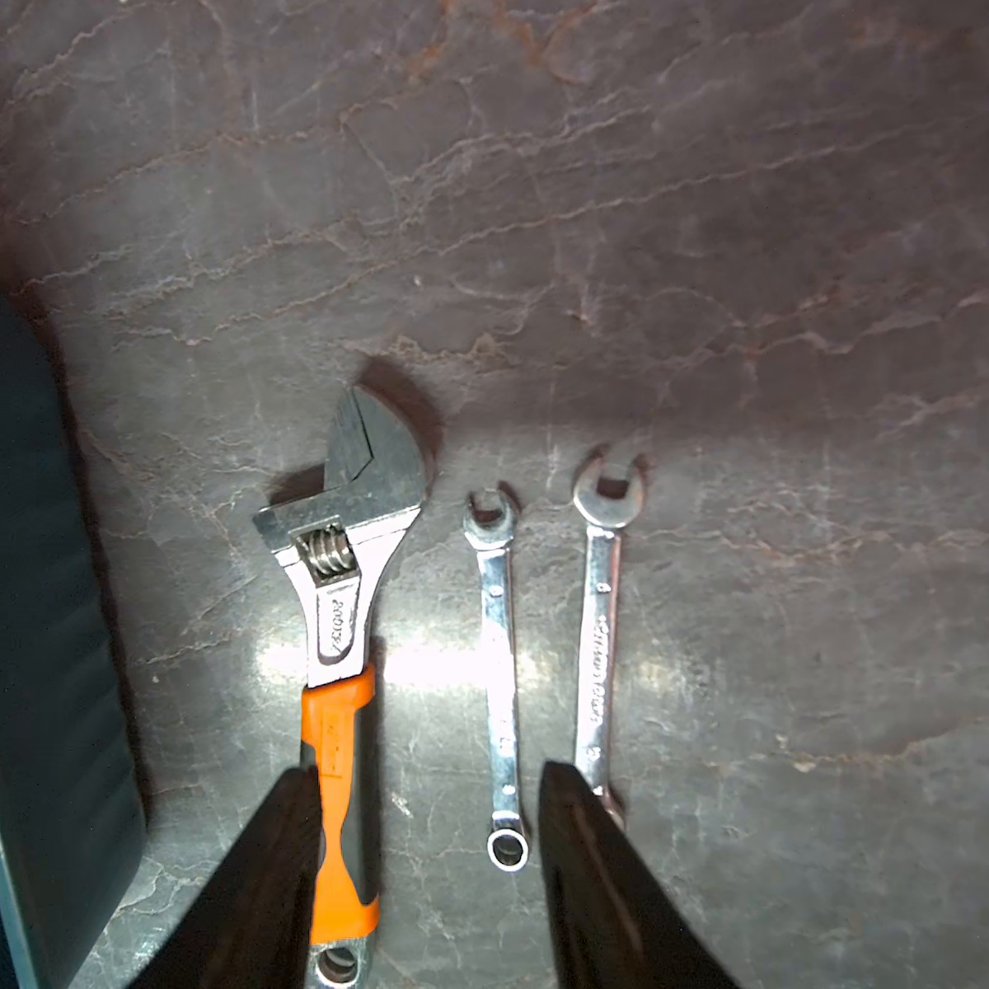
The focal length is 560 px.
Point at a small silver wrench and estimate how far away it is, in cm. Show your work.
Location: (489, 537)
Edges: (490, 522), (502, 869)
Span in the image = sqrt((502 - 490)^2 + (869 - 522)^2) = 347 px
Real span: about 11.3 cm
Depth = focal length * real span / span in the image = 560 * 11.3 / 347 = 18.2 cm
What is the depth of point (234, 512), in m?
0.183
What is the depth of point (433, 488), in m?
0.170
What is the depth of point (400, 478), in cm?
15.8
